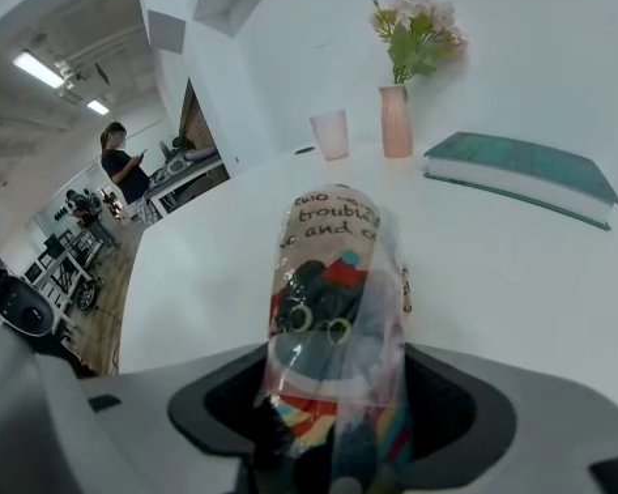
Of the surface at <241, 93> and the umbrella at <333, 310>, the one farther from the camera is the surface at <241, 93>.
In the comparison between the surface at <184, 88> and the surface at <310, 314>, the closer to the camera is the surface at <310, 314>.
The surface at <241, 93> lies at a distance from the surface at <310, 314> of about 1.095 meters.
In this image, the depth of the surface at <197, 248> is roughly 0.273 meters.
Measured point to point, the umbrella at <333, 310> and the surface at <417, 137> are 0.447 meters apart.
Measured point to point, the surface at <329, 214> and the surface at <184, 88> are 2.193 meters apart.
The z-distance from the camera to the surface at <417, 137> is 0.358 meters.
